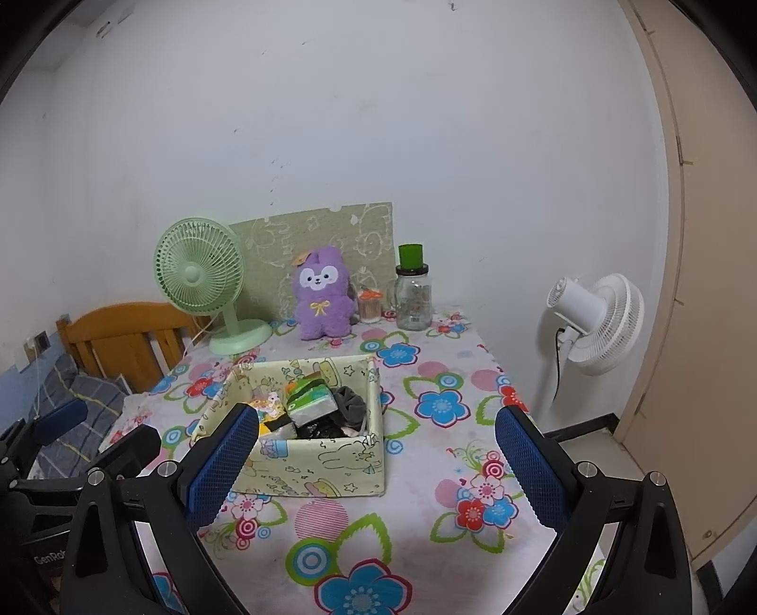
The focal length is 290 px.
In a copy of this image mirrored left-to-right, is the white fan to the right or left of the purple plush toy?
A: right
B: left
B
If this photo were flipped vertically, top to bottom, would the white fan be on the left or right side of the purple plush toy?
A: left
B: right
B
